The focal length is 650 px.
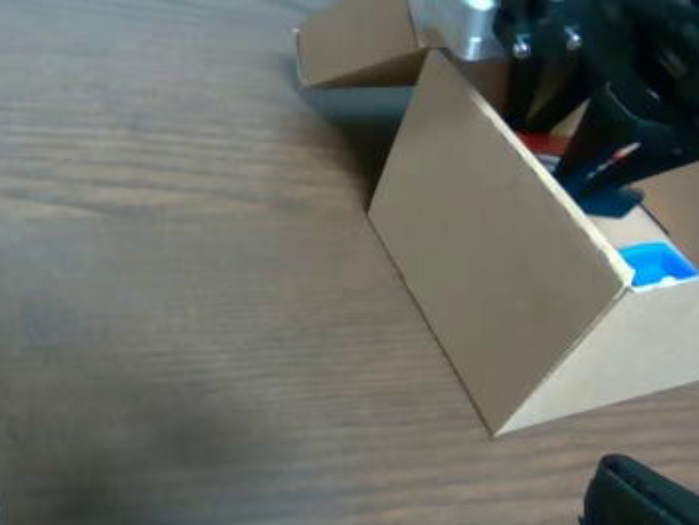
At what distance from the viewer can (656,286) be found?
0.709 feet

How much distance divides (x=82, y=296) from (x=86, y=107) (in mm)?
137

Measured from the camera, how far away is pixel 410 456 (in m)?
0.256

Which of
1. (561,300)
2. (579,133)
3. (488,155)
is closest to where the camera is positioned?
(561,300)

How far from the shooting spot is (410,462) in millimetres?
254

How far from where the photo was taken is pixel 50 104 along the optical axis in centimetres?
34.4

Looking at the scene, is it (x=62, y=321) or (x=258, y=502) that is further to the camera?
(x=62, y=321)

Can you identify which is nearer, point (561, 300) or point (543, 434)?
point (561, 300)

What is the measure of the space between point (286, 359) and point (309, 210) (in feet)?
0.316

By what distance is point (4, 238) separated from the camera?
272 millimetres

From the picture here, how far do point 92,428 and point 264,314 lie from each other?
8.9 centimetres

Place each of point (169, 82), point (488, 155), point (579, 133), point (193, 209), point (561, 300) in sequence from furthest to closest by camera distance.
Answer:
point (169, 82) → point (193, 209) → point (579, 133) → point (488, 155) → point (561, 300)

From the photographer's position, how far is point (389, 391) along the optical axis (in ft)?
0.900

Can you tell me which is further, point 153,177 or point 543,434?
point 153,177

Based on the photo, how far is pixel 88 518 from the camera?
205 mm

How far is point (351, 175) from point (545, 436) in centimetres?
17.3

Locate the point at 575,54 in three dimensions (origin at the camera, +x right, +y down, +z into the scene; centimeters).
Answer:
(9.3, -8.6, 27.7)

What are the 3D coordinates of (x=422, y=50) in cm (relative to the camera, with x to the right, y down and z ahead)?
(3.1, -9.2, 28.4)

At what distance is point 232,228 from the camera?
314 mm

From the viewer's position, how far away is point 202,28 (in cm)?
44.2

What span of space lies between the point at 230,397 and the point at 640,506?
18.7 cm

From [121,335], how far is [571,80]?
0.705 ft

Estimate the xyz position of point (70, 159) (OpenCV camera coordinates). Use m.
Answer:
(-0.144, -0.053, 0.318)
